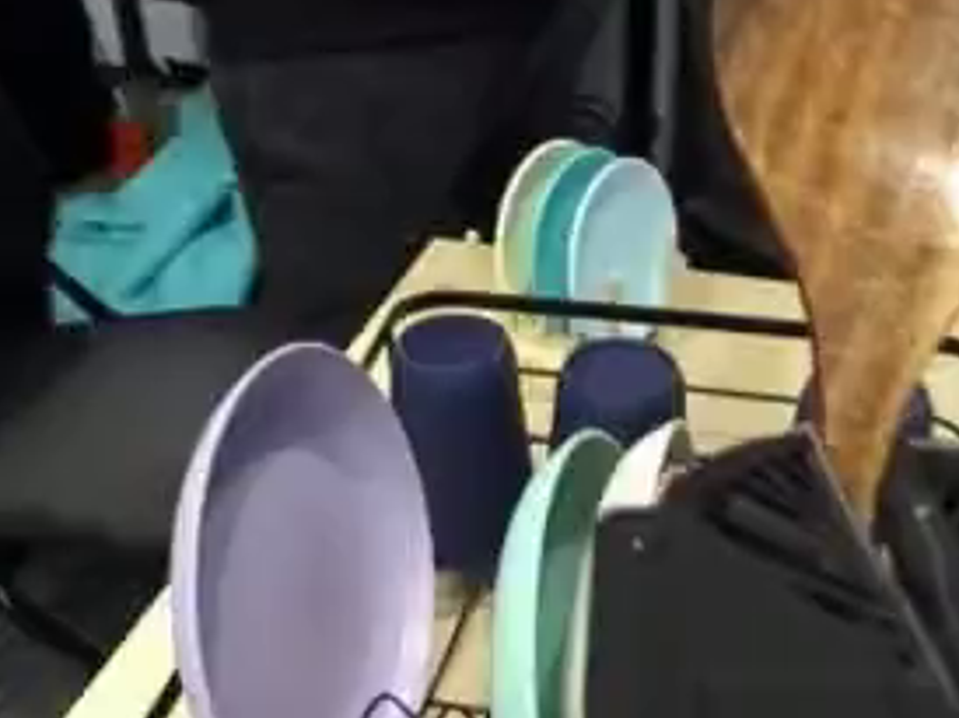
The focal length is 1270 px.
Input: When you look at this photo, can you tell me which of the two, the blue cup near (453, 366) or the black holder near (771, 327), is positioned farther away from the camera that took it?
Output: The black holder
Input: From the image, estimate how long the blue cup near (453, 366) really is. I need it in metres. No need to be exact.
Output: 0.13 m
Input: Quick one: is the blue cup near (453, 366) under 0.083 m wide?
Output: Yes
